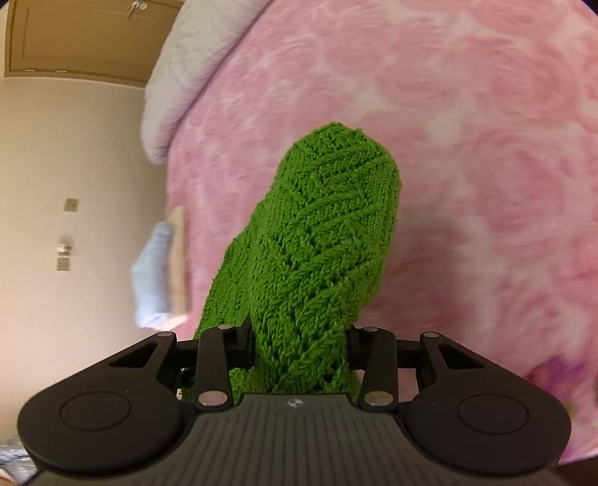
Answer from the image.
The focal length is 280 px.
Find the depth of the knit at (317, 239).
A: 105 millimeters
B: 201 millimeters

A

Which is at less depth: pixel (402, 198) or pixel (152, 168)?
A: pixel (152, 168)
B: pixel (402, 198)

B

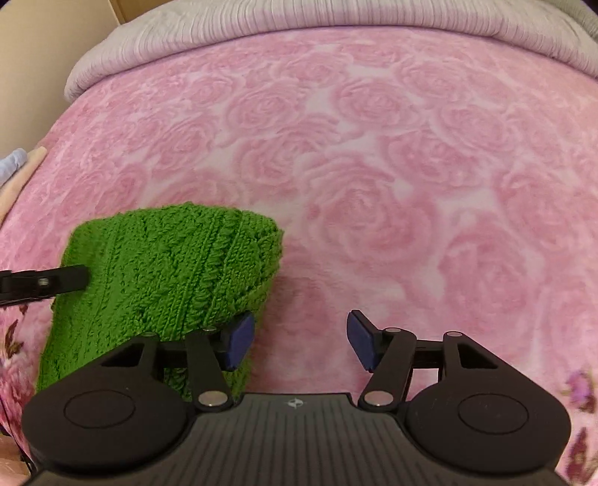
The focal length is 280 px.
Find the depth of the grey ribbed quilt at (336, 18).
A: 3410 millimeters
B: 911 millimeters
C: 1763 millimeters
D: 471 millimeters

D

Which is at less depth: pixel (264, 197) or pixel (467, 255)?
A: pixel (264, 197)
B: pixel (467, 255)

B

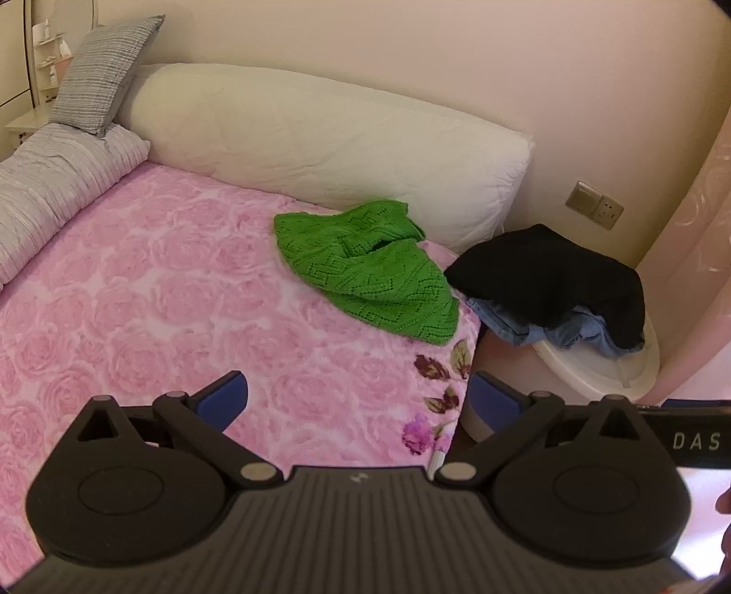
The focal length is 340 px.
Find the depth of the pink rose bedspread at (151, 293).
A: 781 millimeters
B: 528 millimeters

B

Which is at less depth: the crumpled green knit sweater at (366, 270) or pixel (470, 257)?
A: pixel (470, 257)
B: the crumpled green knit sweater at (366, 270)

B

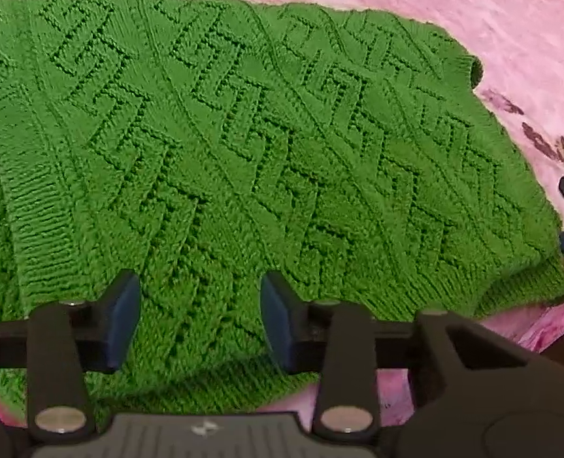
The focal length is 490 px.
Find the depth of pixel (141, 222).
A: 270 millimeters
B: 191 millimeters

B

Which is at less depth: pixel (485, 136) or the green knit sweater at (214, 163)?
A: pixel (485, 136)
B: the green knit sweater at (214, 163)

B

